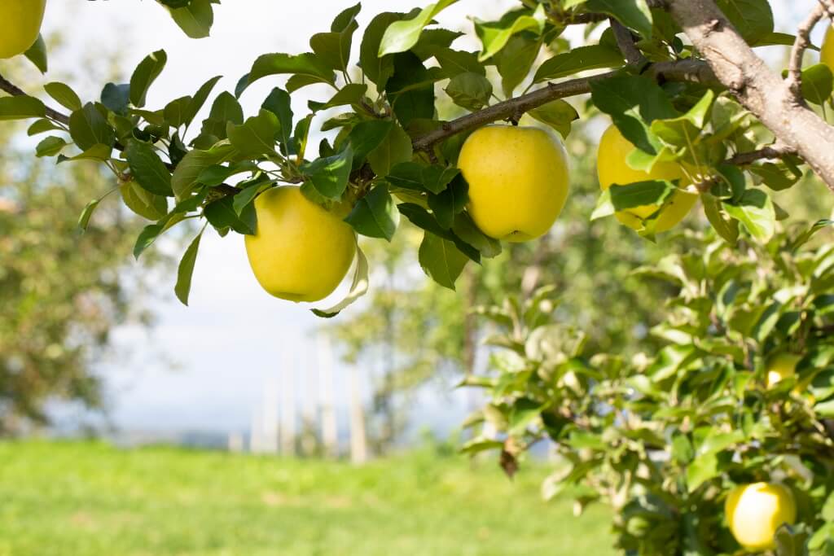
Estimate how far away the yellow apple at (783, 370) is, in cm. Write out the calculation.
Edge pixels: (767, 386), (800, 357)
Real span ≈ 3.8 cm
Apparent span = √((800 - 767)² + (386 - 357)²) = 44 px
Focal length ≈ 2350 px
Distance from the camera = focal length × real span / apparent span = 2350 × 3.8 / 44 = 203.0 cm
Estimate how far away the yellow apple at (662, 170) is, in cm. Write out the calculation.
Edge pixels: (598, 144), (696, 202)
Real span ≈ 7.6 cm
Apparent span = √((696 - 598)² + (202 - 144)²) = 114 px
Distance from the camera = focal length × real span / apparent span = 2350 × 7.6 / 114 = 156.7 cm
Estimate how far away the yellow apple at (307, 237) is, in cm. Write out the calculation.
Edge pixels: (297, 186), (297, 302)
Real span ≈ 7.7 cm
Apparent span = 302 - 186 = 116 px
Distance from the camera = focal length × real span / apparent span = 2350 × 7.7 / 116 = 156.0 cm
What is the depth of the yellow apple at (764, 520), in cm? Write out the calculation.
Edge pixels: (725, 515), (796, 515)
Real span ≈ 6.0 cm
Apparent span = 796 - 725 = 71 px
Distance from the camera = focal length × real span / apparent span = 2350 × 6.0 / 71 = 198.6 cm
